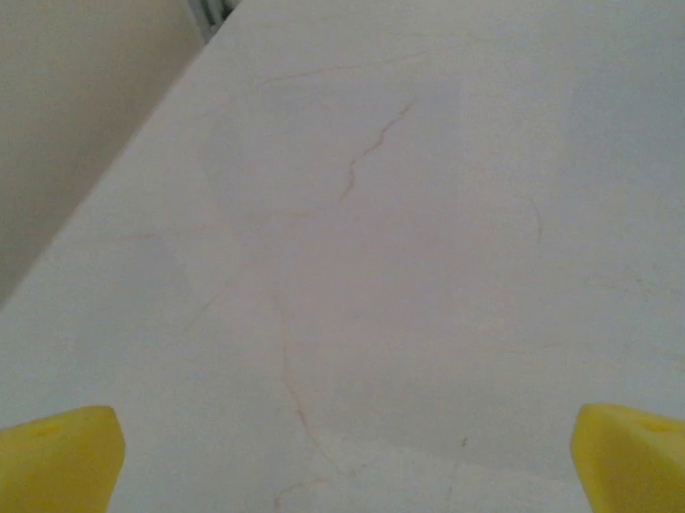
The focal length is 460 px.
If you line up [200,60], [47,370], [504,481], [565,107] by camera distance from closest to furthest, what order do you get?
[504,481]
[47,370]
[565,107]
[200,60]

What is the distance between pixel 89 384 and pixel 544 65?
0.333 m

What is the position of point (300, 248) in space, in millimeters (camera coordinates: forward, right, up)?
(243, -23, 4)

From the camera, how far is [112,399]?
0.674 ft

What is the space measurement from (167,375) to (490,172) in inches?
7.77

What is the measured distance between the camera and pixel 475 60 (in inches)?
12.77

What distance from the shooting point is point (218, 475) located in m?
0.176

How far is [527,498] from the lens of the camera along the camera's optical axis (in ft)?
0.503

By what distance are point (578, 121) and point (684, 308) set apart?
129mm

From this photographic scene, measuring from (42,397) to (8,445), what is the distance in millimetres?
169

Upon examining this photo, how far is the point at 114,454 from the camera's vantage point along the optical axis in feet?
0.303

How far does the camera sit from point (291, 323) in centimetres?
21.4

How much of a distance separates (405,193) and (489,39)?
16.8 cm

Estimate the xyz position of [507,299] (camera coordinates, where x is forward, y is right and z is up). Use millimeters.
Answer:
(202, 74, -19)

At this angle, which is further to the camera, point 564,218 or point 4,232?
point 4,232

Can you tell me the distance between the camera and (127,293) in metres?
0.245

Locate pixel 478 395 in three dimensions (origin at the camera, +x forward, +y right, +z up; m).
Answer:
(0.178, 0.053, -0.055)

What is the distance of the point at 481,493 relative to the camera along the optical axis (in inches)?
6.16

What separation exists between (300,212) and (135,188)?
4.90 inches

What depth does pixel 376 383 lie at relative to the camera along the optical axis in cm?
18.9

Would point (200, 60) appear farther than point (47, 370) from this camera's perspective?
Yes

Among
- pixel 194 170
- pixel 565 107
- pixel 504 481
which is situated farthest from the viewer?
pixel 194 170

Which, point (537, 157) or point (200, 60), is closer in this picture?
point (537, 157)
